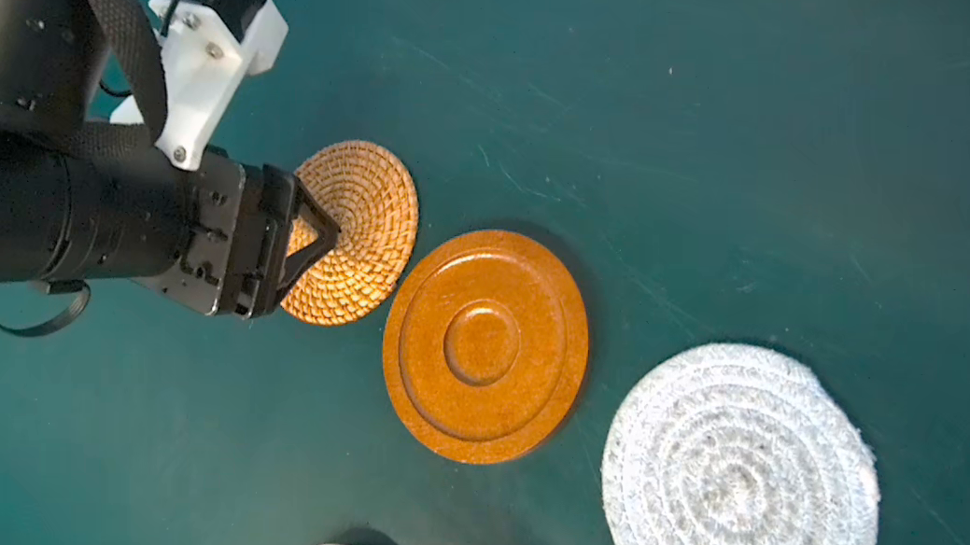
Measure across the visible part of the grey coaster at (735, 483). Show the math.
True span ≈ 10.6 cm
Edges: (606, 518), (875, 461)
Apparent span = √((875 − 606)² + (518 − 461)²) = 275 px
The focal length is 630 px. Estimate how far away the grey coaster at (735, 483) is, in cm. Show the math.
Depth = focal length × true span / apparent span = 630 × 10.6 / 275 = 24.3 cm
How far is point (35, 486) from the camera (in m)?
0.422
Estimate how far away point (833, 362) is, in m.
0.261
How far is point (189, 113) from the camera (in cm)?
25.8
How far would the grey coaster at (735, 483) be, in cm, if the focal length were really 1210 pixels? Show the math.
Depth = focal length × true span / apparent span = 1210 × 10.6 / 275 = 46.6 cm
